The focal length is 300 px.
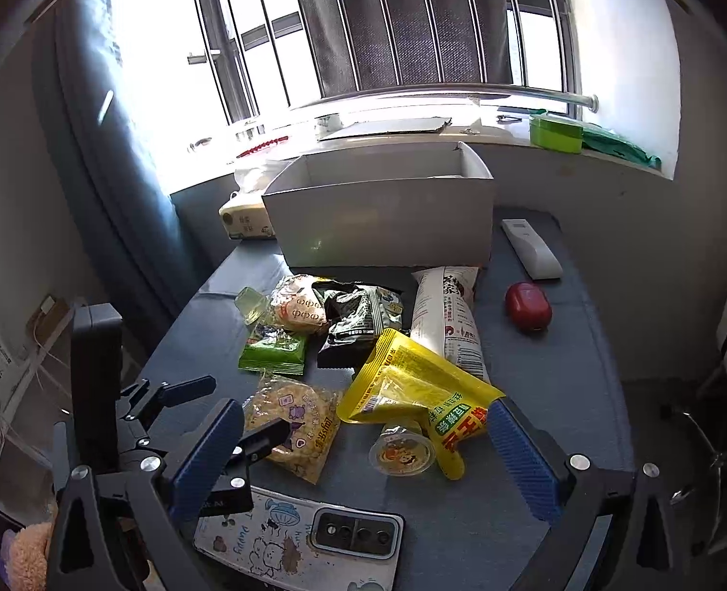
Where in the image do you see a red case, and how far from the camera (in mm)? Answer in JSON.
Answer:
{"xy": [529, 307], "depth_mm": 259}

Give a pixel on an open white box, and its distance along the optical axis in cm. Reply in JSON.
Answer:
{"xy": [383, 220], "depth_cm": 33.6}

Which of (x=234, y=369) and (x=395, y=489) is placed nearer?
(x=395, y=489)

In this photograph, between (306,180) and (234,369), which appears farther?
(306,180)

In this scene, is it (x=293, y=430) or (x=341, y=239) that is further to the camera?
(x=341, y=239)

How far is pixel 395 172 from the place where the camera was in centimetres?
48.2

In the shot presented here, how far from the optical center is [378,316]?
25.4 cm

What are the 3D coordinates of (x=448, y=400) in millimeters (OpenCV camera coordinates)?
(61, 74, 194)

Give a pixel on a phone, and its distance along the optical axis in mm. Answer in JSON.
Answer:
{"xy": [301, 546], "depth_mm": 145}

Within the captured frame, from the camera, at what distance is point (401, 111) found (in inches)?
31.25

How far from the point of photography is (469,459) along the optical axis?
18.6 centimetres

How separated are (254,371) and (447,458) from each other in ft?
0.686

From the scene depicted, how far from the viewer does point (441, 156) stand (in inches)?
17.52

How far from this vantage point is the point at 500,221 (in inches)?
17.19

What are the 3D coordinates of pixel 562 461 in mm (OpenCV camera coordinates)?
(56, 45, 59)

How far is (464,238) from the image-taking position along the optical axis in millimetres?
328

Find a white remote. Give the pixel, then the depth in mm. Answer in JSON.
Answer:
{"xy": [531, 249], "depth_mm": 327}

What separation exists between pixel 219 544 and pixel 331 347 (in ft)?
0.641

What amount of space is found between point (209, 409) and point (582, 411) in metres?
0.356

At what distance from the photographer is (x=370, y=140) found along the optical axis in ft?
1.668

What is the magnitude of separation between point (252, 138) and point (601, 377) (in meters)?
1.272
